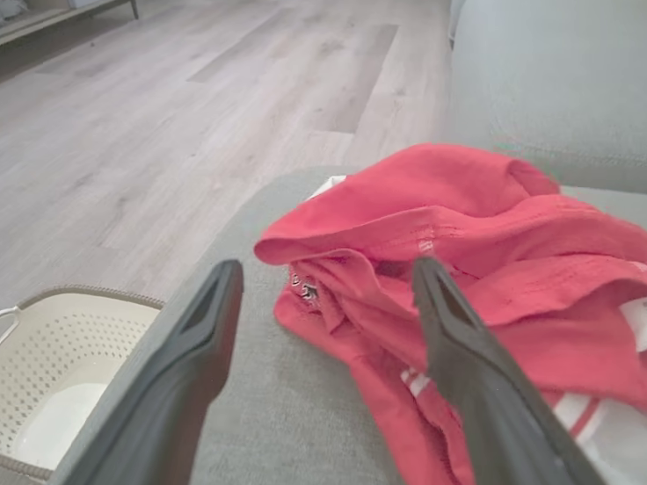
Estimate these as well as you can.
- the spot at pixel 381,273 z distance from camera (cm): 22
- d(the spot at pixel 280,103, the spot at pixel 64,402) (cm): 112
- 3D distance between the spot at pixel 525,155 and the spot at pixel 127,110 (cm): 136
